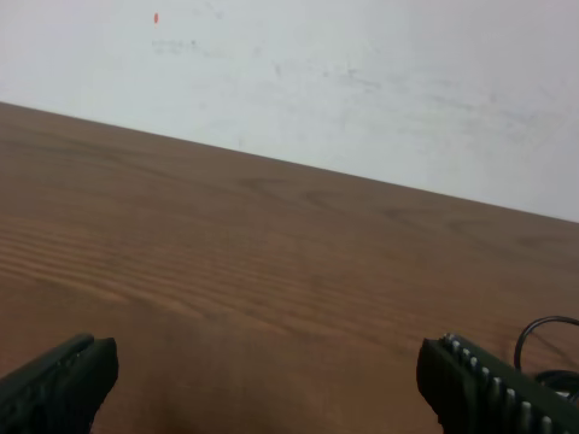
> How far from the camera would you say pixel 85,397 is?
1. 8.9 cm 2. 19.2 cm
1
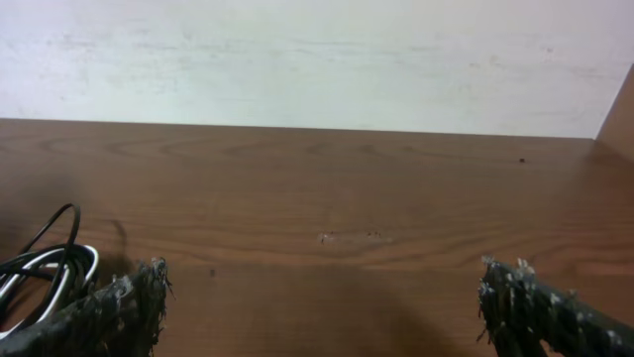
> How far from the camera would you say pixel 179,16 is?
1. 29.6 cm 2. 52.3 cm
2
